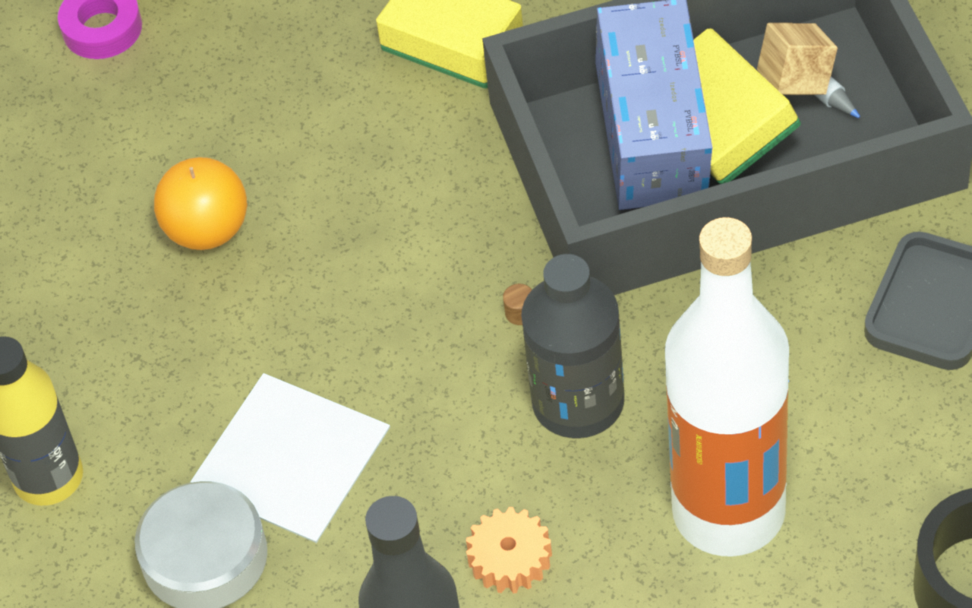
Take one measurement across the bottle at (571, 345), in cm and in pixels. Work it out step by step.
Actual size ≈ 6.3 cm
Endpoints: (525, 350), (620, 341)
Apparent size = √((620 - 525)² + (350 - 341)²) = 95 px
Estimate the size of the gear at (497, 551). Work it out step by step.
Actual size ≈ 5.5 cm
Endpoints: (467, 555), (550, 546)
Apparent size = √((550 - 467)² + (555 - 546)²) = 83 px
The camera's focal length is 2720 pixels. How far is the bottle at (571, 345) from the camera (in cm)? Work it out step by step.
Depth = focal length × actual size / apparent size = 2720 × 6.3 / 95 = 180.4 cm
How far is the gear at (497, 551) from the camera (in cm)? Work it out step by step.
Depth = focal length × actual size / apparent size = 2720 × 5.5 / 83 = 180.2 cm
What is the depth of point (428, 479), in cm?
185.8
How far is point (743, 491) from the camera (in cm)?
173.9
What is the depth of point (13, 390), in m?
1.773
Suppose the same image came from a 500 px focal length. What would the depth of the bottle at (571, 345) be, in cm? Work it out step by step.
Depth = focal length × actual size / apparent size = 500 × 6.3 / 95 = 33.2 cm
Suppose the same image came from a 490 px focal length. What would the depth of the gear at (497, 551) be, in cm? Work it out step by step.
Depth = focal length × actual size / apparent size = 490 × 5.5 / 83 = 32.5 cm
